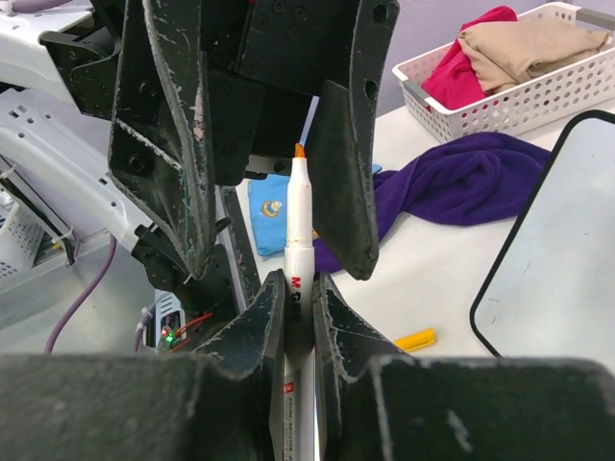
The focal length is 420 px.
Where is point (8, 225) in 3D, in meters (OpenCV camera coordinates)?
(-0.507, -0.009, 0.694)

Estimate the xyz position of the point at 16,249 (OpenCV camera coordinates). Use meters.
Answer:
(-0.506, 0.033, 0.714)

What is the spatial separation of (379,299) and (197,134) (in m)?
0.378

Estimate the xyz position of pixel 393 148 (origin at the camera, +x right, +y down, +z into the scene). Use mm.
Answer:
(140, -134, 676)

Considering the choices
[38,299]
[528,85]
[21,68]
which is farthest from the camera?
[38,299]

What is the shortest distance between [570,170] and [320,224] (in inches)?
9.01

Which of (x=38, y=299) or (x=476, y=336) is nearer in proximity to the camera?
(x=476, y=336)

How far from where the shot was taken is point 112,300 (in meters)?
0.622

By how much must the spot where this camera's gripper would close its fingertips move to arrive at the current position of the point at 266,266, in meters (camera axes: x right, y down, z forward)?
(-0.054, 0.032, 0.422)

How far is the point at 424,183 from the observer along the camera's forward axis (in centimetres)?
53.7

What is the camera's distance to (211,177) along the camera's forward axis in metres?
0.127

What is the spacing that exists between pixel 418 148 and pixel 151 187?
0.558m

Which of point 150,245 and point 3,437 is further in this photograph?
point 150,245

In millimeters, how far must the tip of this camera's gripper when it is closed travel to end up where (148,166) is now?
75

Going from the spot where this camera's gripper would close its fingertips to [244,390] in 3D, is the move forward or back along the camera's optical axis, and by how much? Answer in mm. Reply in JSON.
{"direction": "back", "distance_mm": 109}

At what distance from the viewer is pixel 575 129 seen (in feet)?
0.984

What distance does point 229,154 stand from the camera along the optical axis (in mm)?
176

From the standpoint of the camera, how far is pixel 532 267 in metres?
0.330

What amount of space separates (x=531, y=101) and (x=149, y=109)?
1.820 feet

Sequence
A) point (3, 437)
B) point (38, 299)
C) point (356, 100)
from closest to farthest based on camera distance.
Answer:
1. point (3, 437)
2. point (356, 100)
3. point (38, 299)

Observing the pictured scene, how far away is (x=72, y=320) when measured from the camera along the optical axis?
2.029 feet

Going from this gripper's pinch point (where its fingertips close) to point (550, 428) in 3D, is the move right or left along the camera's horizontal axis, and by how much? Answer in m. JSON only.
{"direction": "right", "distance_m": 0.021}

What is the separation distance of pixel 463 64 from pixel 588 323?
18.40 inches

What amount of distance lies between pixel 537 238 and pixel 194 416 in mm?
351

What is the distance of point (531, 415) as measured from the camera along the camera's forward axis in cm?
3.2

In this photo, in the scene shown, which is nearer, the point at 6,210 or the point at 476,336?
the point at 476,336

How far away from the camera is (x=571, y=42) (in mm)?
576
